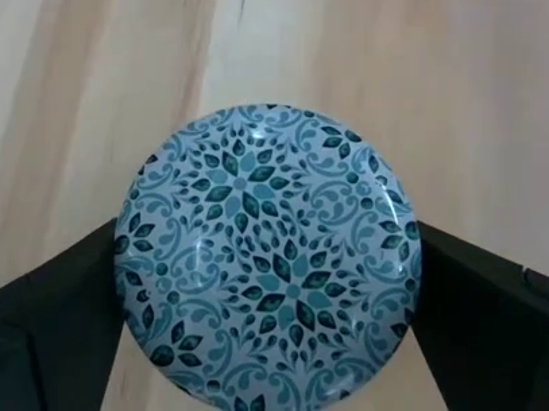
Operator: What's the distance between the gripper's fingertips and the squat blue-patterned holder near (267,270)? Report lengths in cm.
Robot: around 2.7 cm
